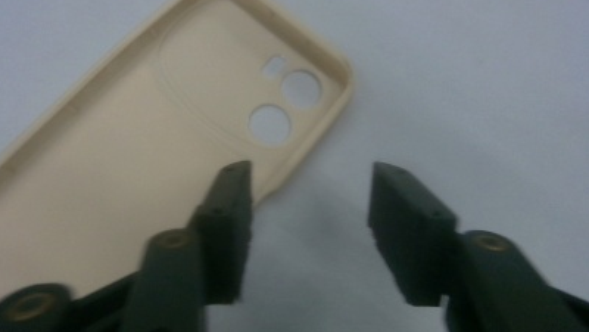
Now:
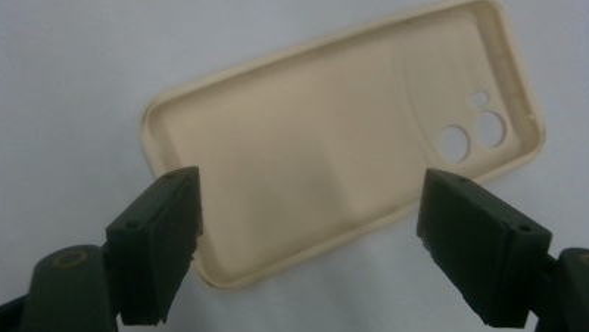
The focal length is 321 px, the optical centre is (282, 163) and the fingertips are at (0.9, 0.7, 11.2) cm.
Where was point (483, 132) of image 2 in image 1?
[297, 94]
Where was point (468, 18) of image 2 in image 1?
out of view
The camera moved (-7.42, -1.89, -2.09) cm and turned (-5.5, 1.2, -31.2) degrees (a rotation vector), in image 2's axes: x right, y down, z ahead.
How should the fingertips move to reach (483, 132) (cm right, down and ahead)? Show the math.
In image 1: (297, 94)
Lens distortion: small
With the camera's turn undone = (297, 94) rotated by (5.5, -1.2, 31.2) degrees = (333, 79)
Disparity in x = 333 - 483 = -150 px
Pixels from centre = 333 - 282 = 51 px
Depth = (focal length * move right - pixels from centre * move ahead) / disparity = (321 * (-7.42) - 51 * (-2.09)) / (-150) = (-2381.82 - (-106.59)) / (-150) = -2275.23 / (-150) = 15.2 cm
Right of the camera: about 9.7 cm
Down from the camera: about -1.5 cm
From the fingertips = (right, down, depth) - fingertips = (9.7, -1.5, 15.2) - (0.9, 0.7, 11.2) = (8.8, -2.2, 4.0) cm
Between the fingers? no
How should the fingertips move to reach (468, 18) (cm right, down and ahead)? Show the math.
In image 1: out of view, so can't triangulate
Depth by eye: about 15.4 cm
Right of the camera: about 9.1 cm
Down from the camera: about -7.0 cm
From the fingertips = (right, down, depth) - fingertips = (9.1, -7.0, 15.4) - (0.9, 0.7, 11.2) = (8.2, -7.7, 4.2) cm
Between the fingers? no
